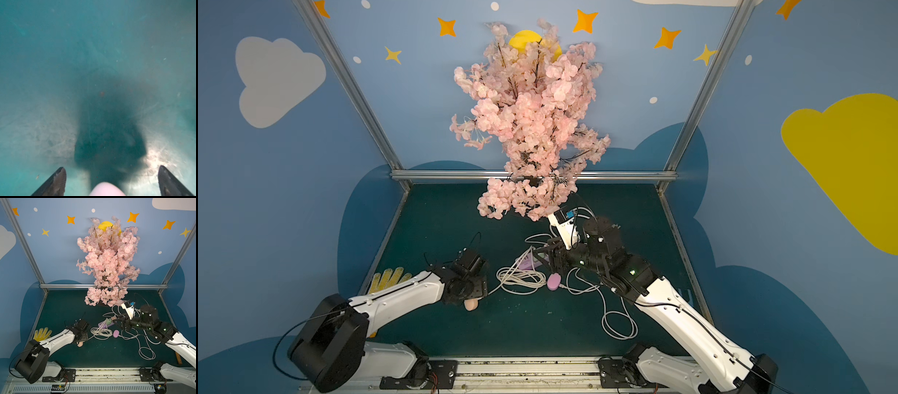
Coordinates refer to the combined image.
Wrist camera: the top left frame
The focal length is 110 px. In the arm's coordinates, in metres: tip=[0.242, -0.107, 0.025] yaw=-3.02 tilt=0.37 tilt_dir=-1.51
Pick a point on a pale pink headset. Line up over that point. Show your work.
Pale pink headset: pixel (107, 189)
Spot straight below the gripper: (110, 158)
Offset right in the image ≈ -0.004 m
Offset up in the image ≈ -0.029 m
Image right, in the arm's axes = (cos(yaw), sin(yaw)) = (cos(-3.02), sin(-3.02)) = (-0.993, -0.121)
Image up, in the arm's axes = (-sin(yaw), cos(yaw)) = (0.121, -0.993)
Move = offset right × image right + offset up × image up = -0.004 × (-0.993, -0.121) + (-0.029) × (0.121, -0.993) = (0.000, 0.029) m
Target = tip + move = (0.242, -0.107) + (0.000, 0.029) = (0.242, -0.078) m
Length of the move = √(0.000² + 0.029²) = 0.029 m
Lined up already (within 0.02 m)? 0.029 ≥ 0.02, so no
